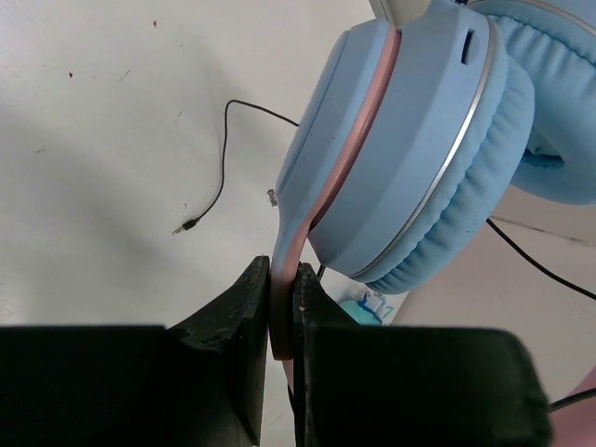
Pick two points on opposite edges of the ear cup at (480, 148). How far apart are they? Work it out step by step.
Real size ≈ 7.1 cm
Edges: (404, 290), (523, 71)
Size in pixels = √((523 - 404)² + (290 - 71)²) = 249 px
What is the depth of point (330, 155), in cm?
10.0
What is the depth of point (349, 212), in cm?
10.4
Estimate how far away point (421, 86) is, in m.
0.09
